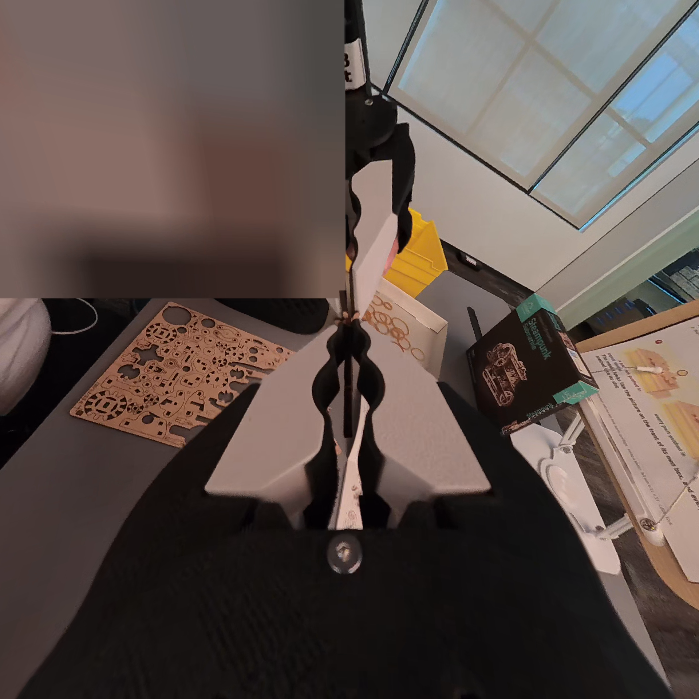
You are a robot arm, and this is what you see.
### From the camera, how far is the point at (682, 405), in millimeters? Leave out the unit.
354

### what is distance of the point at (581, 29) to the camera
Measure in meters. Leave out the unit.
1.984

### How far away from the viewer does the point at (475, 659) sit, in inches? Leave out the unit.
1.6

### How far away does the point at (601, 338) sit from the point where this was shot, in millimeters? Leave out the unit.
460

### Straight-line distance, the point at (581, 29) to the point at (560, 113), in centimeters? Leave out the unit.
45.8

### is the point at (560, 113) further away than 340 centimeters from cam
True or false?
False.

